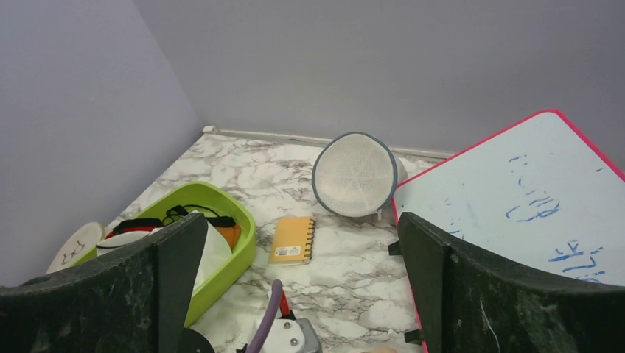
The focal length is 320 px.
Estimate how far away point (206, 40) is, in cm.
81.0
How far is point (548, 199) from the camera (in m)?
0.42
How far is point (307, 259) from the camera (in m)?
0.59
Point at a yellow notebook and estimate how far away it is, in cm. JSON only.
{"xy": [292, 248], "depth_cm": 61.0}
